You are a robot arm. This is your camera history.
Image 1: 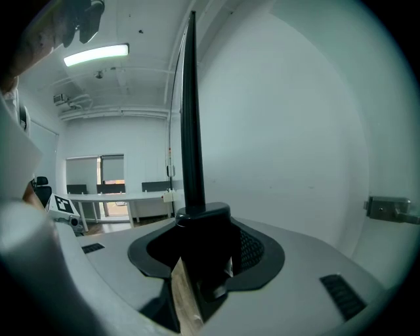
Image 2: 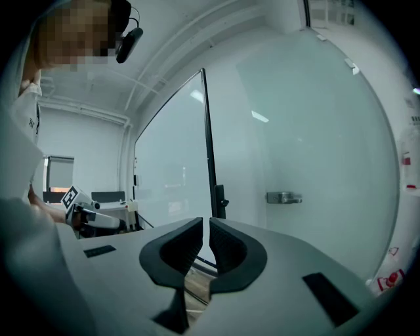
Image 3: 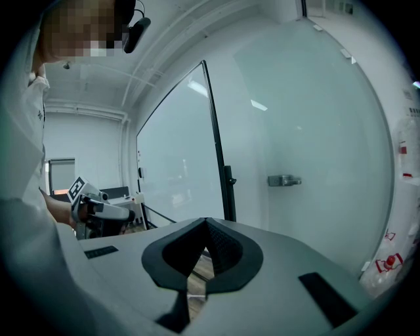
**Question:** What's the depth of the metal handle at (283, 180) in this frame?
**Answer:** The depth is 0.57 metres.

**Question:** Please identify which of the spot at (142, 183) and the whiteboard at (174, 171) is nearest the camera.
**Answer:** The whiteboard at (174, 171) is closest.

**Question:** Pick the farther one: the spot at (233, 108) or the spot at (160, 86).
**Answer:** It would be the spot at (160, 86).

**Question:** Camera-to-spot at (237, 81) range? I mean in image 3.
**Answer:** The depth is 0.71 metres.

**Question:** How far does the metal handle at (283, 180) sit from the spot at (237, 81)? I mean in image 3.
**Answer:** ~0.90 metres

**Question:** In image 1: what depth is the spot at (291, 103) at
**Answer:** 0.34 metres or so.

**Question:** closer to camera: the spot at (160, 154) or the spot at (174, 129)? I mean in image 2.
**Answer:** I'd say the spot at (174, 129).

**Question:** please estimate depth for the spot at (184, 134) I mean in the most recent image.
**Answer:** It's roughly 0.47 metres from the lens.

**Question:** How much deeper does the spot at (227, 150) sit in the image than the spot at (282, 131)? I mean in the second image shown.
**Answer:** By about 0.25 metres.

